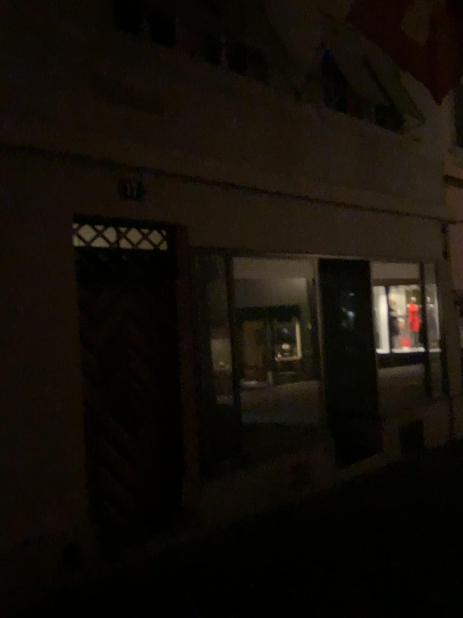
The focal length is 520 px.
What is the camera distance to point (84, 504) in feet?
11.6

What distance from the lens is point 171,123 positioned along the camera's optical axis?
13.5ft

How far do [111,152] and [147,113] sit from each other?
0.54m

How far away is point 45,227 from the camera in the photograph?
3.39 meters

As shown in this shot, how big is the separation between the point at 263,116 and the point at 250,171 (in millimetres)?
649

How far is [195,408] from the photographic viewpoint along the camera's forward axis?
423cm

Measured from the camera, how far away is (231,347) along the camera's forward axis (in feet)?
14.8

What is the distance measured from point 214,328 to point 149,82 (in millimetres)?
2016

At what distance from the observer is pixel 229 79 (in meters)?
4.64

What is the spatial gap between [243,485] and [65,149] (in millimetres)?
3048

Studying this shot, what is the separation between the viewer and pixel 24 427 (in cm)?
324

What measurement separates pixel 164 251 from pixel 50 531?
2.23 meters

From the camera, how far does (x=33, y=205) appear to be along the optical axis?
3336 millimetres

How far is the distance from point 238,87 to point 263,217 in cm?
120

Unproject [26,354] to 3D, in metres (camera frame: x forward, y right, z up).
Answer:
(3.26, -1.28, -0.33)

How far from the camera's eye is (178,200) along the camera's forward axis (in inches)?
165

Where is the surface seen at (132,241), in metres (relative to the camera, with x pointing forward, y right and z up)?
(4.18, -0.79, 0.49)

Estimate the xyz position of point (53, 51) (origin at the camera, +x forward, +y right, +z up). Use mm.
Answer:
(3463, -1181, 1673)
